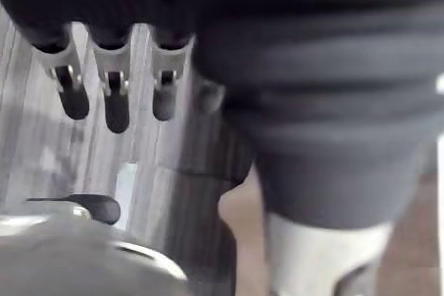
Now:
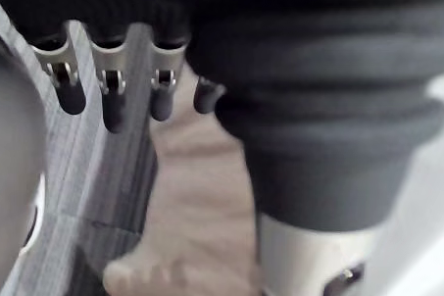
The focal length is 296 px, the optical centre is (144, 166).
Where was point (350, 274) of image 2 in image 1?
on the gripper
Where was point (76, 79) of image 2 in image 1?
on the gripper
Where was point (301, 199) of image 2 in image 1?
on the gripper
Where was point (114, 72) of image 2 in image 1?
on the gripper
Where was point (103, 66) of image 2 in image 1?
on the gripper
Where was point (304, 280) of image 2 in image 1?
on the gripper
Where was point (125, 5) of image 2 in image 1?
on the gripper
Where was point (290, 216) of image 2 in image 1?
on the gripper
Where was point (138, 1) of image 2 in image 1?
on the gripper
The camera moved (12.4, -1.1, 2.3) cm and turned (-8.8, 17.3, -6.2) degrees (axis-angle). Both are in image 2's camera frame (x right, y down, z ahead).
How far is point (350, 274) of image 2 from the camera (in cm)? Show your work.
Match in image 1: it moves with the camera, so can't triangulate
Depth: about 6.5 cm
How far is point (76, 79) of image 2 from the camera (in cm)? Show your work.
Match in image 1: it moves with the camera, so can't triangulate
Depth: about 13.9 cm
